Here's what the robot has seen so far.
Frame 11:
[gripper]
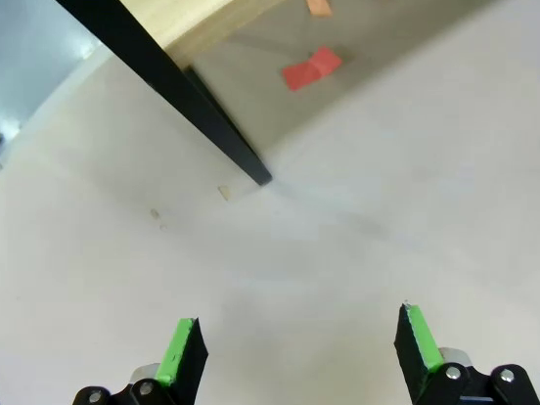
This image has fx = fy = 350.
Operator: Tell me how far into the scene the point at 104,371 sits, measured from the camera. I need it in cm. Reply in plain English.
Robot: That's 25.3 centimetres.
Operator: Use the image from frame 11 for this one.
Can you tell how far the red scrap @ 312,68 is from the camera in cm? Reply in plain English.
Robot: 26.7 centimetres.
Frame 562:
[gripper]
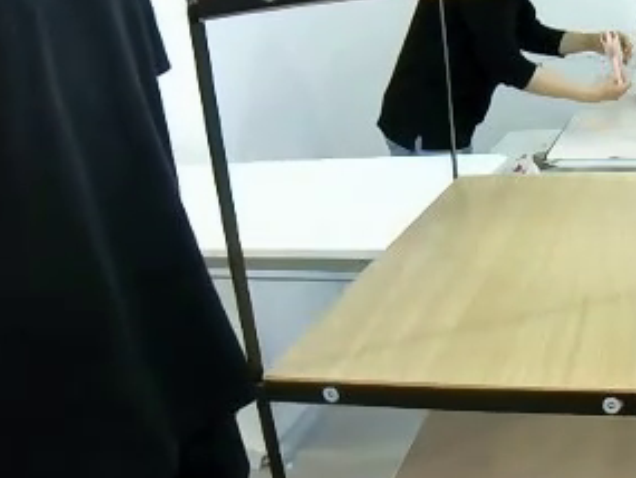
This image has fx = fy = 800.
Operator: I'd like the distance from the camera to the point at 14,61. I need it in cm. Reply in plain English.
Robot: Close to 52.3 centimetres.
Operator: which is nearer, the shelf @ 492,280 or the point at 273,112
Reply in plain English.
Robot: The nearer one is the shelf @ 492,280.
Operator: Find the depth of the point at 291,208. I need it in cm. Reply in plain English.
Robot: Somewhere near 139.2 centimetres.
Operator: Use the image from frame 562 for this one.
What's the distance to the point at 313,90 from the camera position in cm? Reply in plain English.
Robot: Roughly 258.0 centimetres from the viewpoint.
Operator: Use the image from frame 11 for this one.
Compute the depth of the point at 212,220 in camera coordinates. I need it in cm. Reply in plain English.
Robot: Its depth is about 26.0 centimetres.
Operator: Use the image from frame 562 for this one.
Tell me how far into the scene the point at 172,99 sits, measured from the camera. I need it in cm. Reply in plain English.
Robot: Estimated at 203.2 centimetres.
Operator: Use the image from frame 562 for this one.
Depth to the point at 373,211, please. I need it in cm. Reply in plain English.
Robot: 130.0 centimetres or so.
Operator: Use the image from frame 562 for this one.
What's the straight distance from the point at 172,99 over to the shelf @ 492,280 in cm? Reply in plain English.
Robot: Just about 169.7 centimetres.
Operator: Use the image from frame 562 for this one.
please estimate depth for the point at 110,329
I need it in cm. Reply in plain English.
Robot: Maybe 58.7 centimetres.
